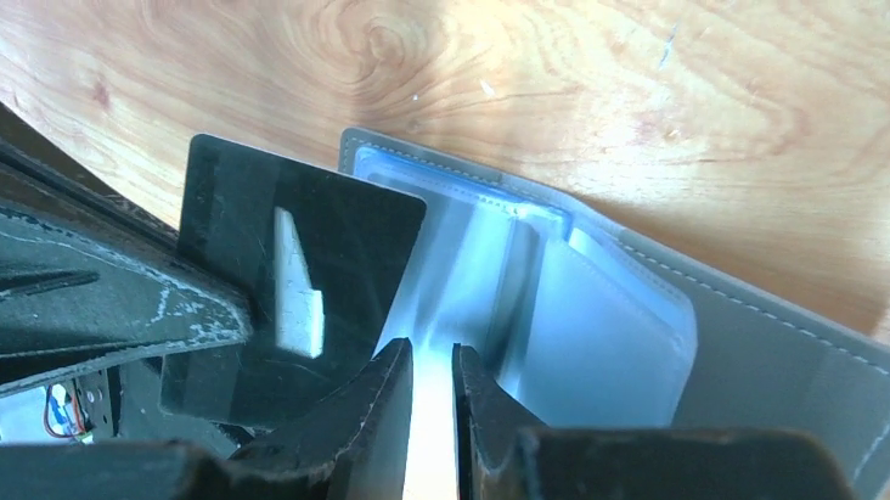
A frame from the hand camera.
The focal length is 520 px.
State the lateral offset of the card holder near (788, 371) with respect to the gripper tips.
right: 7.7 centimetres
